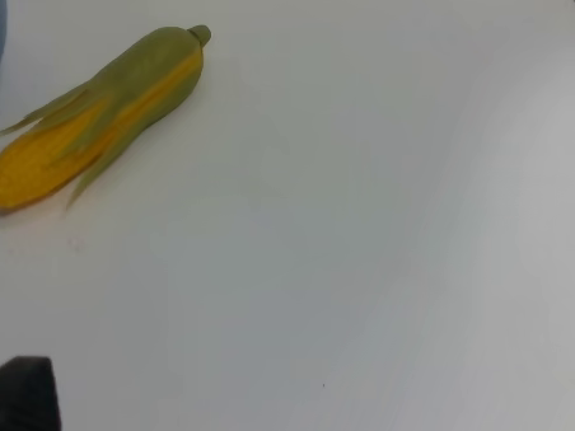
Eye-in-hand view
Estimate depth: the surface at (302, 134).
about 53 centimetres
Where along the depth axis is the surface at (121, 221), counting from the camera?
about 49 centimetres
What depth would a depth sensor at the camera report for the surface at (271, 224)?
about 48 centimetres
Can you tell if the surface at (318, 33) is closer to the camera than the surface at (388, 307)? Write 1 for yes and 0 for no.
0
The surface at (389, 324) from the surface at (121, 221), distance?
about 18 centimetres
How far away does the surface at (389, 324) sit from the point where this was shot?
about 43 centimetres
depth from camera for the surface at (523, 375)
about 41 centimetres
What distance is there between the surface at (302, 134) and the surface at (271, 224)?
about 8 centimetres
